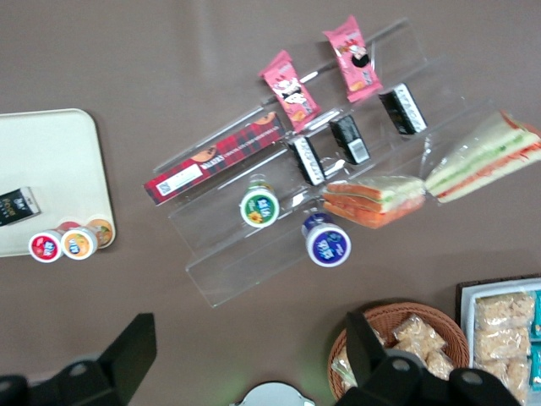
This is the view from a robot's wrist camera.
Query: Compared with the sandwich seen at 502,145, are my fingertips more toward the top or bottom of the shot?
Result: Bottom
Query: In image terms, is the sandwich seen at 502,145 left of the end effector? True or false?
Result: False
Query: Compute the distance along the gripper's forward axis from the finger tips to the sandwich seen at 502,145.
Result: 0.254 meters
